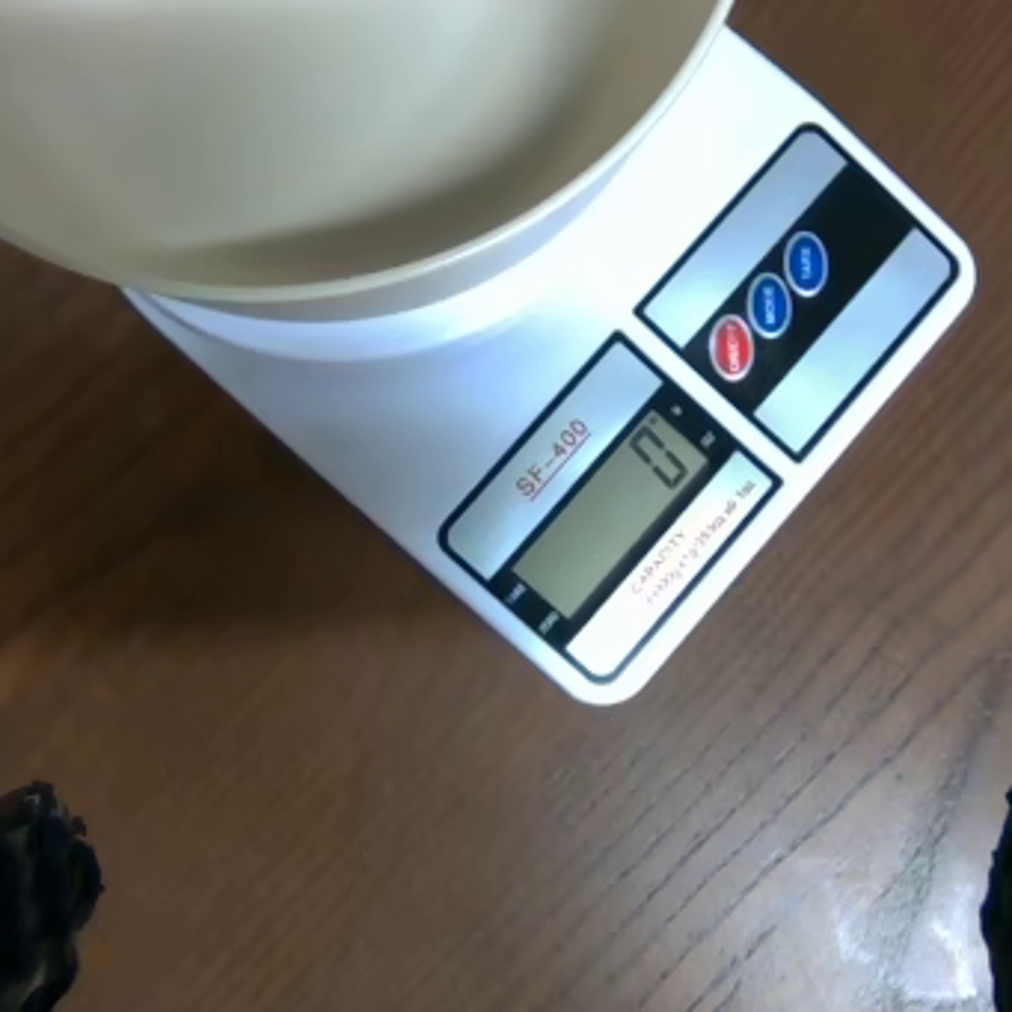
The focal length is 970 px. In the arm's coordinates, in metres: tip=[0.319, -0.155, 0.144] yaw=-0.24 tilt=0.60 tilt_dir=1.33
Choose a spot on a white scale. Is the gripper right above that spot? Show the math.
White scale: at (603, 414)
Where the gripper would land: (543, 733)
Offset right in the image ≈ 0.014 m
Offset up in the image ≈ 0.078 m
Image right, in the arm's axes = (cos(yaw), sin(yaw)) = (cos(-0.24), sin(-0.24)) = (0.971, -0.238)
Image up, in the arm's axes = (-sin(yaw), cos(yaw)) = (0.238, 0.971)
Move = offset right * image right + offset up * image up = 0.014 * (0.971, -0.238) + 0.078 * (0.238, 0.971) = (0.032, 0.072) m
New position = tip + move = (0.319, -0.155) + (0.032, 0.072) = (0.351, -0.083) m
Length of the move = sqrt(0.032^2 + 0.072^2) = 0.079 m
Lined up (within 0.02 m)? 0.079 >= 0.02, so no
